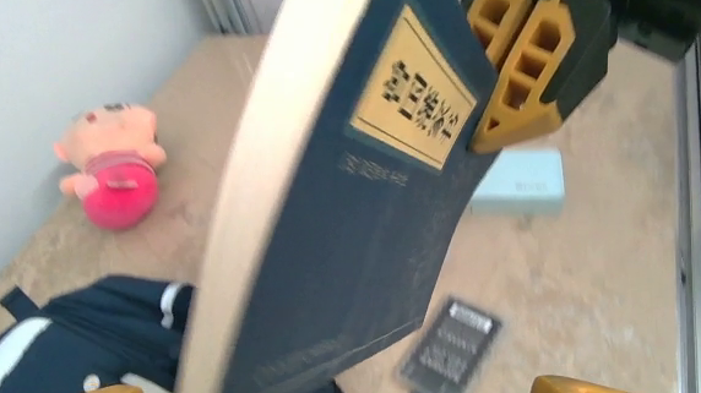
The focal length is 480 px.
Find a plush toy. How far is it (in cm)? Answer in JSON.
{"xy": [117, 154], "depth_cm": 56.0}
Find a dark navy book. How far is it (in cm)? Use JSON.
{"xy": [386, 176], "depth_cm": 13.6}
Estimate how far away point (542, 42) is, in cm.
17.2
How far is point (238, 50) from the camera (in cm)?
79.2
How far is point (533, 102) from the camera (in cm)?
17.4
